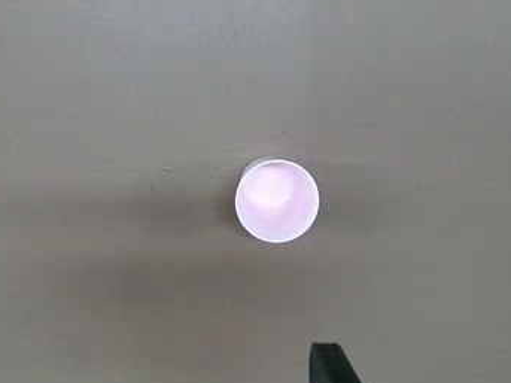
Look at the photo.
With the gripper opened to 0.05 m, will the pink cup fit between the fingers? Write 1 for yes and 0 for no.
0

How far away does the pink cup sit from the point where this was shot? Roughly is fine.
0.59 m

